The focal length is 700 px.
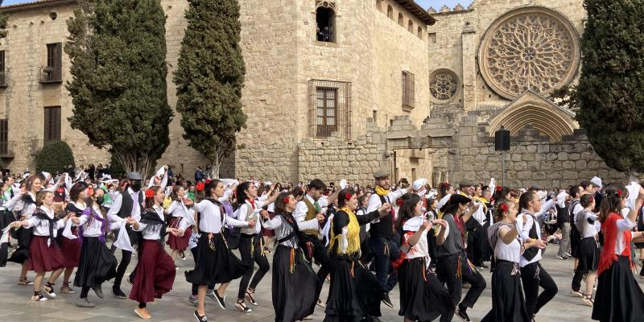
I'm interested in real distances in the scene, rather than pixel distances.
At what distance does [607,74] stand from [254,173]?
13.3 metres

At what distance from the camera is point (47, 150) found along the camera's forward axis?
30.7m

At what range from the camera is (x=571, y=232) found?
11.8 m

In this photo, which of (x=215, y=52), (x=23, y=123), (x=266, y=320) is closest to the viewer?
(x=266, y=320)

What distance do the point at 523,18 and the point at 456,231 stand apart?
3462 centimetres

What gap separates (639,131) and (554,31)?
20.4m

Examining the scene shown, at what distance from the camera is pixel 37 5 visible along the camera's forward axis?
31.8 meters

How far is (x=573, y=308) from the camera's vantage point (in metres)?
9.55

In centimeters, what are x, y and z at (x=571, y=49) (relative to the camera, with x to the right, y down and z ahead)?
(1393, -624, 3916)

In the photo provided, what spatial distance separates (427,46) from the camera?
3941 cm

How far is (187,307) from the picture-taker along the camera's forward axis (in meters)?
9.77

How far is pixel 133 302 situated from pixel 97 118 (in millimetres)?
15830

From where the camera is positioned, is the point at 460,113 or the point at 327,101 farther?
the point at 460,113

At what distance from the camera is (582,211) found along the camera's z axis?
1009cm

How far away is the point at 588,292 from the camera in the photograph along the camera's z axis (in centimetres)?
977

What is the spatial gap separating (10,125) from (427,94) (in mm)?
20801

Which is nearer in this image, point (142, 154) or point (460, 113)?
point (142, 154)

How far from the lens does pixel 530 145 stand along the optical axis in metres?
22.9

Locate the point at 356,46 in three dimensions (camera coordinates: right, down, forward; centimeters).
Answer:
(133, -447, 2731)

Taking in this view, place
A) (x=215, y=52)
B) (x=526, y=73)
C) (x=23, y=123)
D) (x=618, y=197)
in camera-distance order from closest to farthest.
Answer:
(x=618, y=197) < (x=215, y=52) < (x=23, y=123) < (x=526, y=73)

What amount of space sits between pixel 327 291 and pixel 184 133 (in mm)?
18894

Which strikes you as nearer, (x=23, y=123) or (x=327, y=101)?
(x=327, y=101)

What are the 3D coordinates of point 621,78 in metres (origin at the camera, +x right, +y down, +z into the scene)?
(8.77, -2.41, 20.47)
